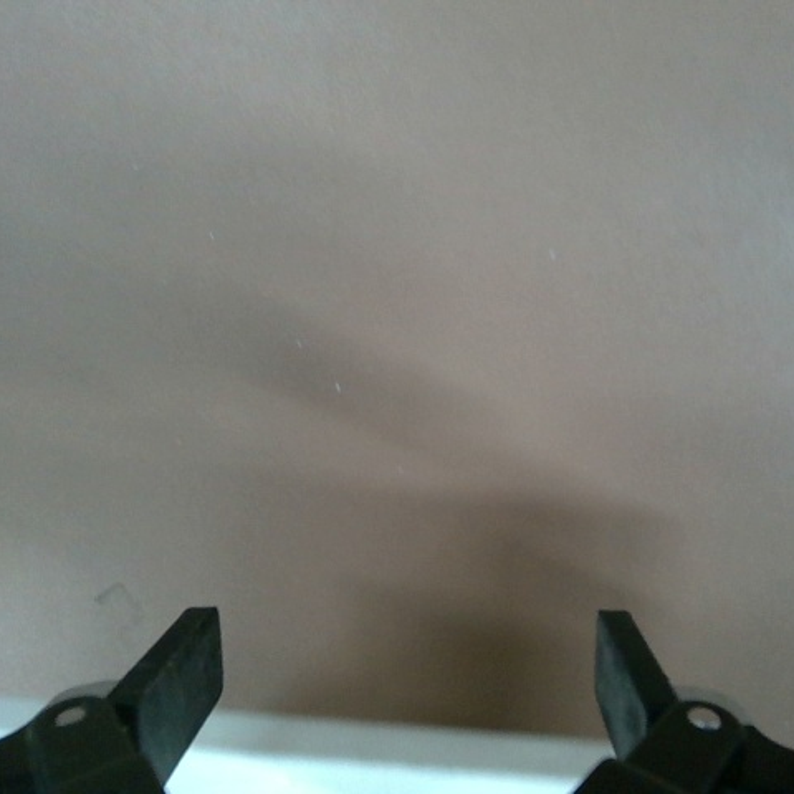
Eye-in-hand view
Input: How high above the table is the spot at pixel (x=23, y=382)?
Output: 0.0 cm.
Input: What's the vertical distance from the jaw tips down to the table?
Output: 13.6 cm.
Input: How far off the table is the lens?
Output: 27.4 cm.
